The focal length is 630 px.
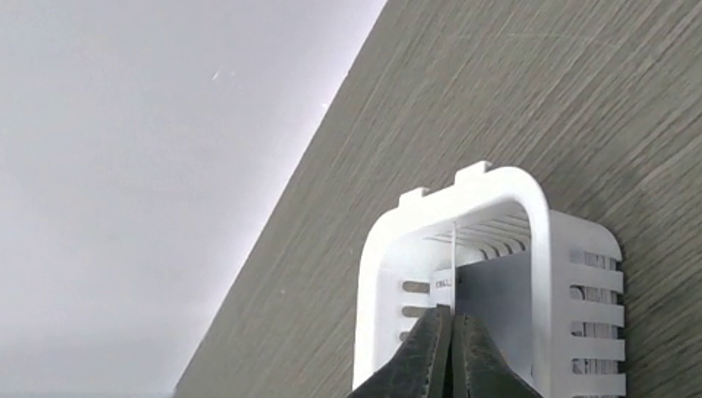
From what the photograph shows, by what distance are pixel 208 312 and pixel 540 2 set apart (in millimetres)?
505

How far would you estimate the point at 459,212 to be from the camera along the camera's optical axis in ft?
0.623

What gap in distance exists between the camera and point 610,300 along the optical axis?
168 millimetres

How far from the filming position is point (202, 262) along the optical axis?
57.8 centimetres

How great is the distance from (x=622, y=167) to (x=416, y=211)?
6.9 centimetres

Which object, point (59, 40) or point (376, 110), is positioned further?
point (59, 40)

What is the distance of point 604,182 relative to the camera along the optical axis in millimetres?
188

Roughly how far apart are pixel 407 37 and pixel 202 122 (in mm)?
174

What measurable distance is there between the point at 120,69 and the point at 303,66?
0.104m

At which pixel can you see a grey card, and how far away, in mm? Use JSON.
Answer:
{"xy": [508, 308], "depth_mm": 197}

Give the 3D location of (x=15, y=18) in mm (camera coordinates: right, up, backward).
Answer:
(-170, 92, -369)

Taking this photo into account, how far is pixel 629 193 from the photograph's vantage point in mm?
178

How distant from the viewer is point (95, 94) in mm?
416

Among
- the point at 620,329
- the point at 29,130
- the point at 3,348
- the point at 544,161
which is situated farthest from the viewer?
the point at 3,348

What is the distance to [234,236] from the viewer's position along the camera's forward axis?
55.4 cm

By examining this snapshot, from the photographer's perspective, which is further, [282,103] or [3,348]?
[3,348]

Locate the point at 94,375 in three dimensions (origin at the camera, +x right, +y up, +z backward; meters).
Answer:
(-0.277, -0.195, -0.732)

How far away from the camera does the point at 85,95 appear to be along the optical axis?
415 mm
